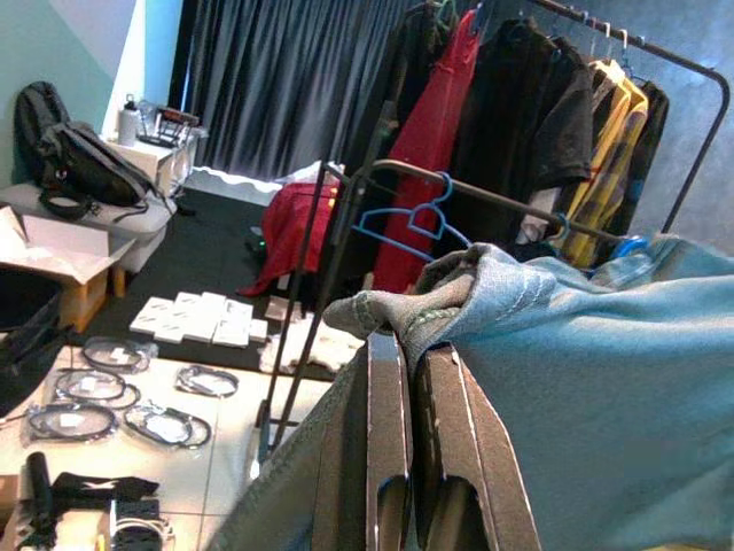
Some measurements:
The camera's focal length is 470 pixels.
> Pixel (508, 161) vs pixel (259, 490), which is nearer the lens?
pixel (259, 490)
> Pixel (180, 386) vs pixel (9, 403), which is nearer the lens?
pixel (9, 403)
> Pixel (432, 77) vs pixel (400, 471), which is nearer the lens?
pixel (400, 471)
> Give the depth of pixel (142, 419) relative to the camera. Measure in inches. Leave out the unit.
46.3
